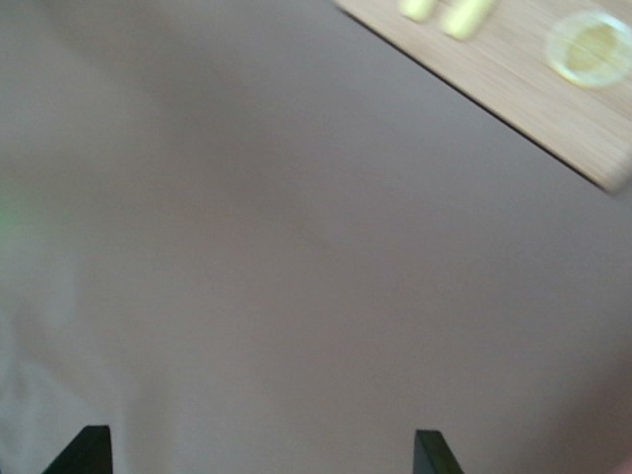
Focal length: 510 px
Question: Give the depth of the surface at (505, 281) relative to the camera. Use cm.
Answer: ~48.2 cm

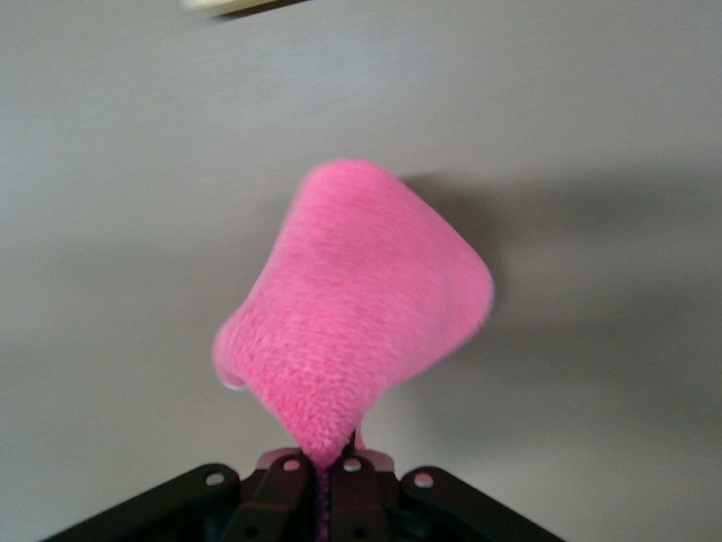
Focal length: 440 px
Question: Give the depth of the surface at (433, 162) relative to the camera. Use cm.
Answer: ~22.1 cm

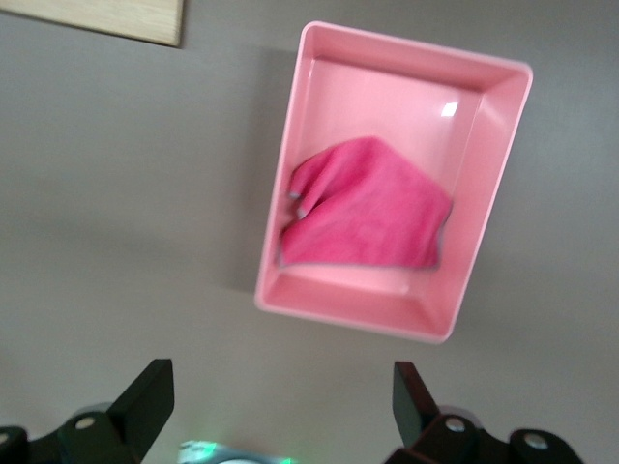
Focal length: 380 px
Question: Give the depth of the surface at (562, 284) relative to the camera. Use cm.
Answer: ~53.3 cm

